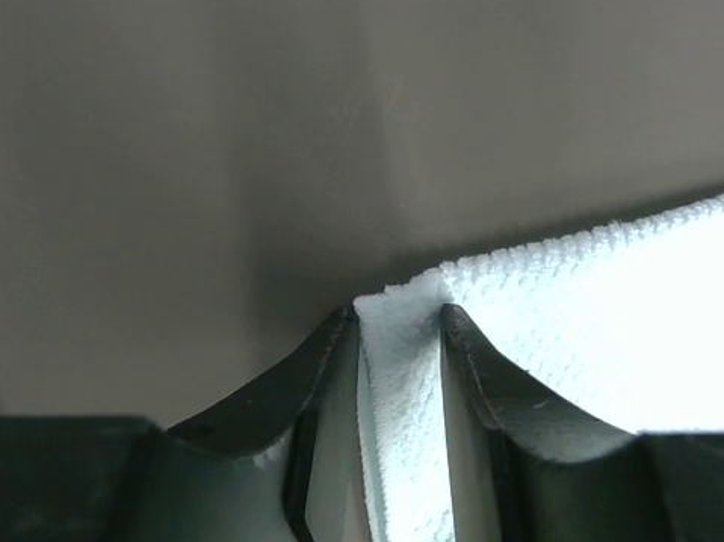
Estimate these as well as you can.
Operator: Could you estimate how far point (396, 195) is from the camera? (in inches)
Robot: Maybe 5.8 inches.
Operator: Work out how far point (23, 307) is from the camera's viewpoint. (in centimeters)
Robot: Estimated at 12.9 centimeters.
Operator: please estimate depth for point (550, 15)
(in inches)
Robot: Roughly 5.8 inches.
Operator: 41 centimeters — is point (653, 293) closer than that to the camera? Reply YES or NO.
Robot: YES
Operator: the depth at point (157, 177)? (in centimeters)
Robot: The camera is 13.0 centimeters from point (157, 177).
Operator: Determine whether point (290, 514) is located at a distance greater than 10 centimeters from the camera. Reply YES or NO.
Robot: NO
